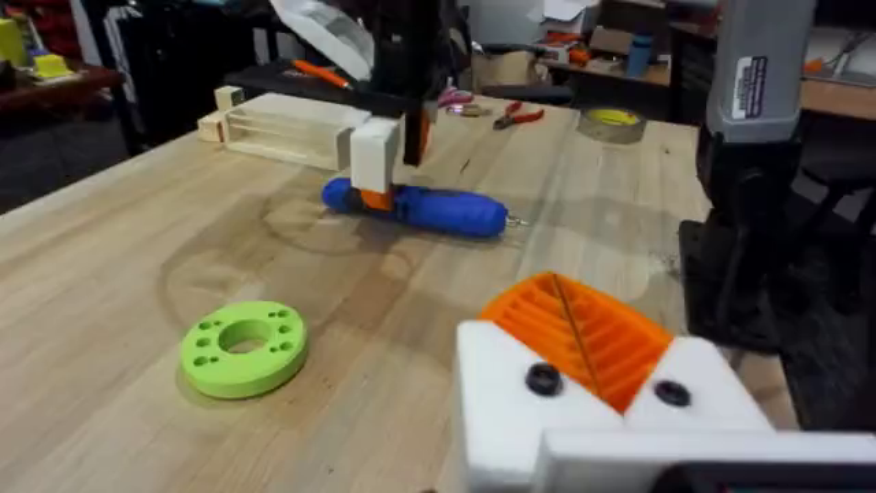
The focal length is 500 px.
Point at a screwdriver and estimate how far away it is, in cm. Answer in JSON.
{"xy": [448, 211], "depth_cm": 51.4}
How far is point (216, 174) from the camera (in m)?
0.64
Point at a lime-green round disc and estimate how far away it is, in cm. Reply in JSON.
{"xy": [233, 375], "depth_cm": 33.8}
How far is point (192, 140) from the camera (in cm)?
73.4
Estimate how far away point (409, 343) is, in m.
0.40
